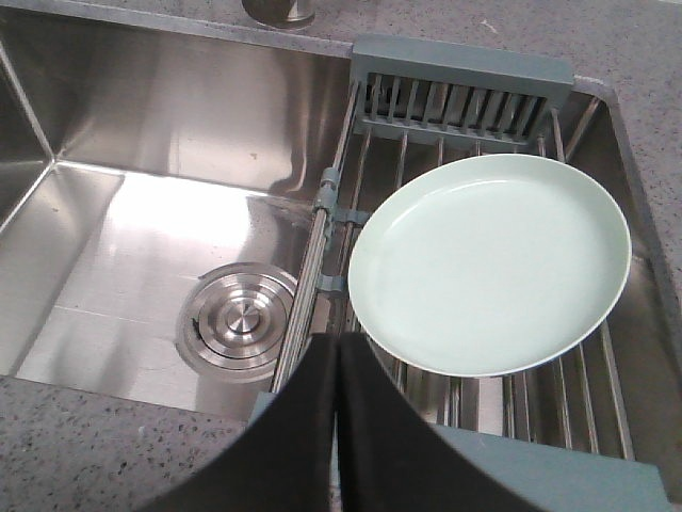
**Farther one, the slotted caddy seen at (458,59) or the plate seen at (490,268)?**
the slotted caddy

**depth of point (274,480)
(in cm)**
6.4 centimetres

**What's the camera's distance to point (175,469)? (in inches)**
9.5 inches

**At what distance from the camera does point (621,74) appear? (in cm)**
47.3 centimetres

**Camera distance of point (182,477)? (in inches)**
9.4 inches

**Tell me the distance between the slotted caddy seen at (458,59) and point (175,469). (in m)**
0.393 metres

